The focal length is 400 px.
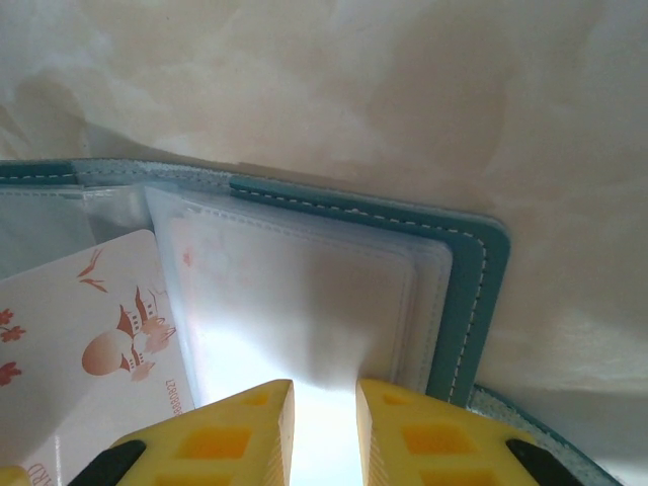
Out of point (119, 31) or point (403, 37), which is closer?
point (403, 37)

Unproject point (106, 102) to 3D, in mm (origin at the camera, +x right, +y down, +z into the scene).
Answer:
(-52, -34, 94)

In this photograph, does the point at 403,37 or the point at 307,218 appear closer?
the point at 403,37

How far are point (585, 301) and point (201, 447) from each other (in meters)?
0.072

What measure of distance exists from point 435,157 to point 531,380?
0.170 feet

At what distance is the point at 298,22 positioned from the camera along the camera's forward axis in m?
0.068

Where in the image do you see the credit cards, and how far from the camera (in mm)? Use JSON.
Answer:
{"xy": [91, 354], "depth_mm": 88}

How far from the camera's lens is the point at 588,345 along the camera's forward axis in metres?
0.074

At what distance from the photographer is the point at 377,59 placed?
0.065m

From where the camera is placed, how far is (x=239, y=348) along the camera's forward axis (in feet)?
0.342

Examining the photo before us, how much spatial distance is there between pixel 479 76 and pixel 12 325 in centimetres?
9.2

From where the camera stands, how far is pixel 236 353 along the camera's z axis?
10.6 cm

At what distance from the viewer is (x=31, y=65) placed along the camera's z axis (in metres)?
0.098

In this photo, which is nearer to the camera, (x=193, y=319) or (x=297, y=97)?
(x=297, y=97)

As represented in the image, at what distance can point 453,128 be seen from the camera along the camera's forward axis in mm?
66

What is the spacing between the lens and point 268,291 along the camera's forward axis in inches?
3.61

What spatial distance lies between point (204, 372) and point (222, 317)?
0.025m

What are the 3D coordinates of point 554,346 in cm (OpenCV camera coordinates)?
(4.5, 1.9, 7.7)
